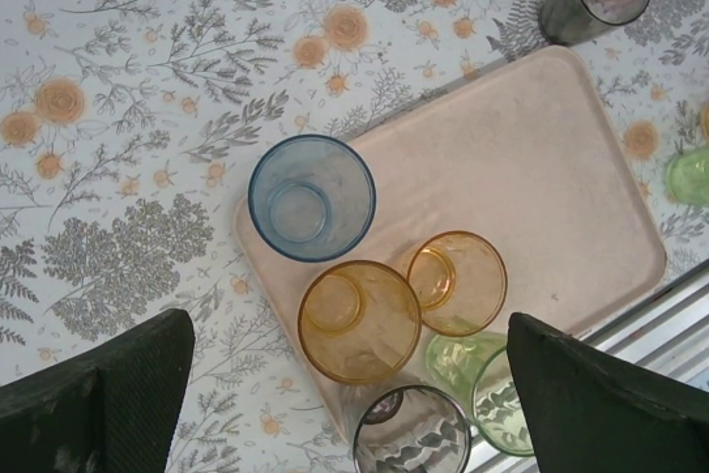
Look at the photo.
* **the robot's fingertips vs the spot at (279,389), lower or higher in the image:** higher
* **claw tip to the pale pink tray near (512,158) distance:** 40.7 cm
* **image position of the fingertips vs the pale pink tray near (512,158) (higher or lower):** lower
